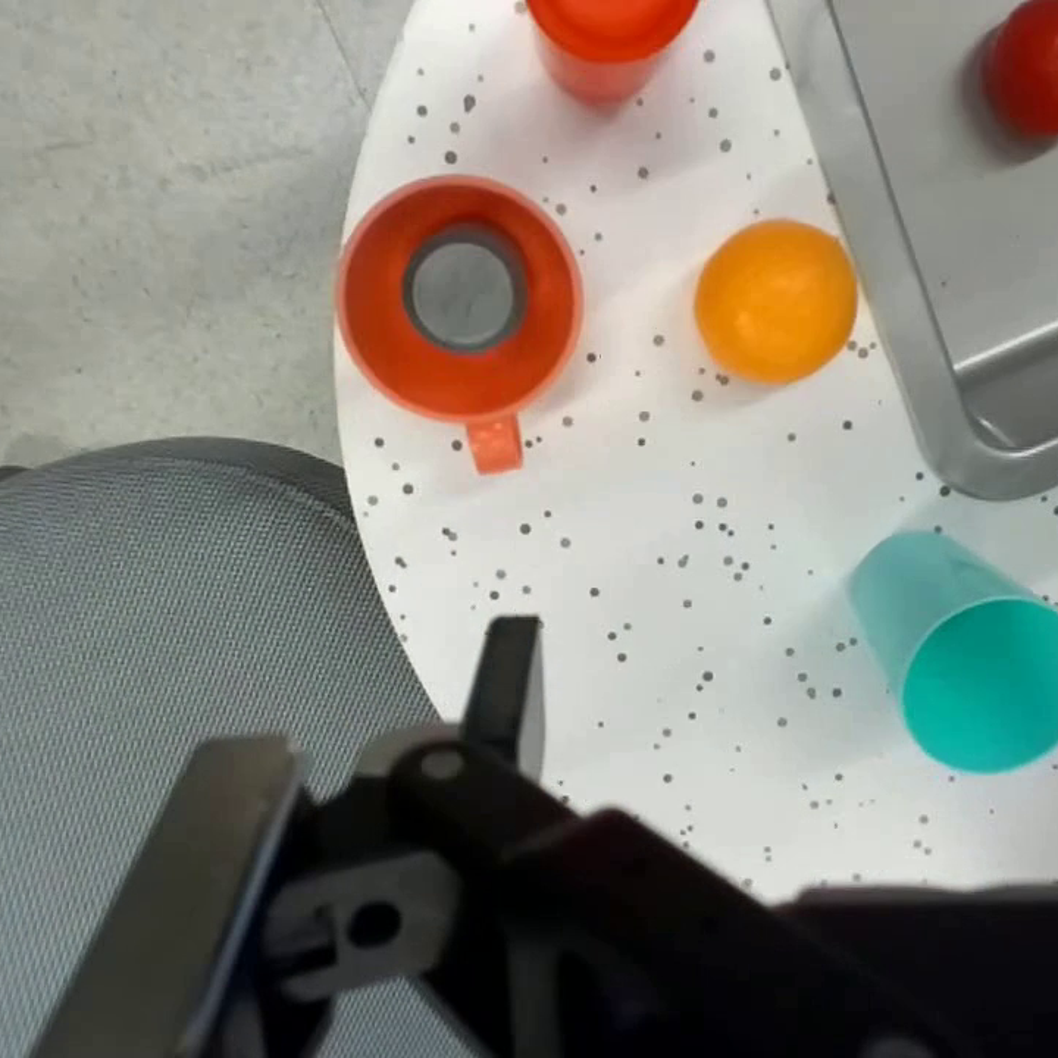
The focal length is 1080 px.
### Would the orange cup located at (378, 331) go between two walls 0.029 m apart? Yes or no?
No

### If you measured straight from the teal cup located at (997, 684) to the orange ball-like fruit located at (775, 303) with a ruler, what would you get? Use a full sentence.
The actual distance between the teal cup located at (997, 684) and the orange ball-like fruit located at (775, 303) is close to 0.112 m.

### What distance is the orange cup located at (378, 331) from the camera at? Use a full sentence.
The orange cup located at (378, 331) has a depth from the camera of 0.262 m.

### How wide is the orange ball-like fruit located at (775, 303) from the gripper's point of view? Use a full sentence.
The orange ball-like fruit located at (775, 303) is roughly 0.041 m across.

